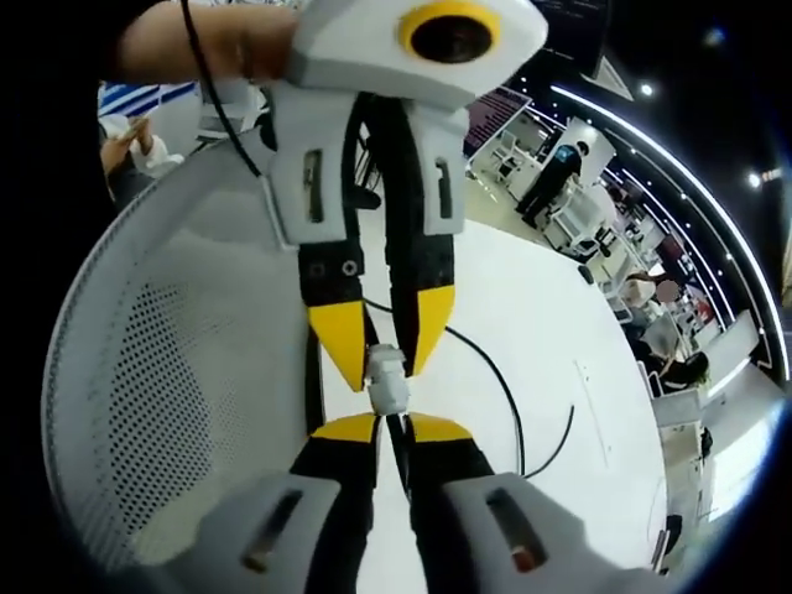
Judging by the image, how wide do you think the gland is?
=> 0.016 meters.
Let me know the depth of the gland.
=> 0.109 meters.
